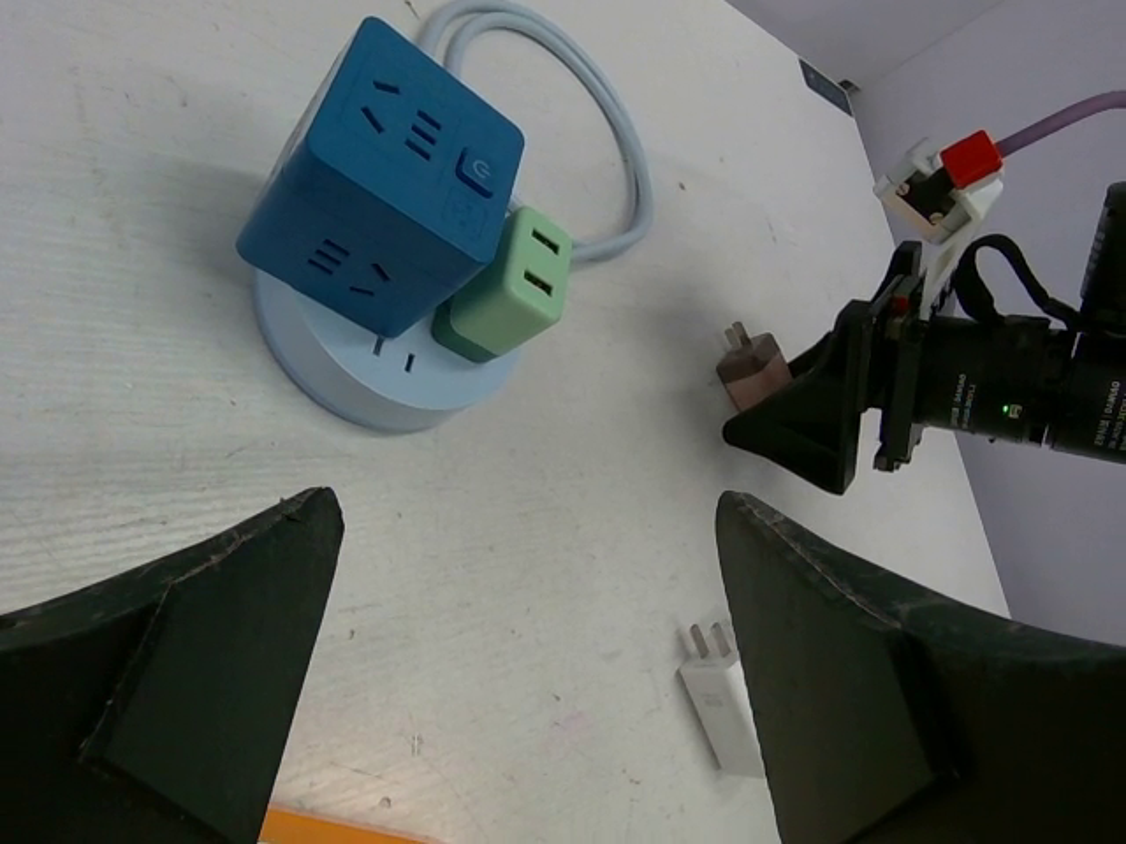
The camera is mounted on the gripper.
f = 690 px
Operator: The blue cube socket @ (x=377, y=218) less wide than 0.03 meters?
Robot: no
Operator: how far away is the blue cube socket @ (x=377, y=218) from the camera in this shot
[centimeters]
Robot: 18.6
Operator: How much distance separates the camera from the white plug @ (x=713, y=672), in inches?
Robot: 12.5
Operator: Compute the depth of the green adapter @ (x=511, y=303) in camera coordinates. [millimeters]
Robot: 225
